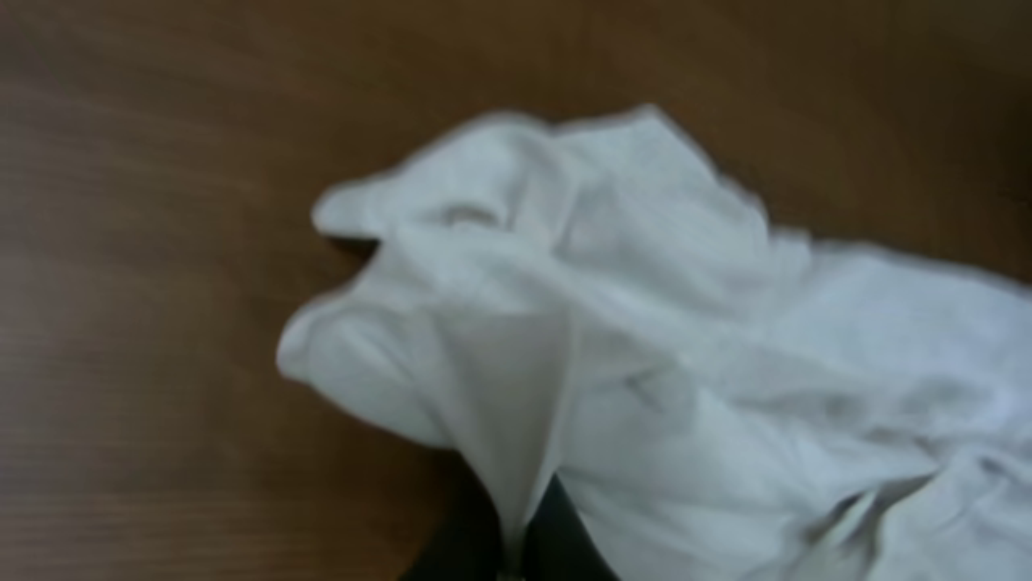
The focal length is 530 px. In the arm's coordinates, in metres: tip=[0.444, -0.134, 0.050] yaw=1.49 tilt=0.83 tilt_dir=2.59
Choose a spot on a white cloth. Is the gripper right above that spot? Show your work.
White cloth: pixel (758, 381)
Spot straight below the gripper: (411, 458)
Error right in the image ≈ 0.133 m
Error up in the image ≈ 0.028 m
Image right, in the arm's axes = (cos(yaw), sin(yaw)) = (cos(1.49), sin(1.49)) = (0.081, 0.997)
Image up, in the arm's axes = (-sin(yaw), cos(yaw)) = (-0.997, 0.081)
Move = error right × image right + error up × image up = 0.133 × (0.081, 0.997) + 0.028 × (-0.997, 0.081) = (-0.017, 0.135) m
New position = tip + move = (0.444, -0.134) + (-0.017, 0.135) = (0.427, 0.001) m
Length of the move = √((-0.017)² + 0.135²) = 0.136 m
Lined up (within 0.02 m)? 0.136 ≥ 0.02, so no
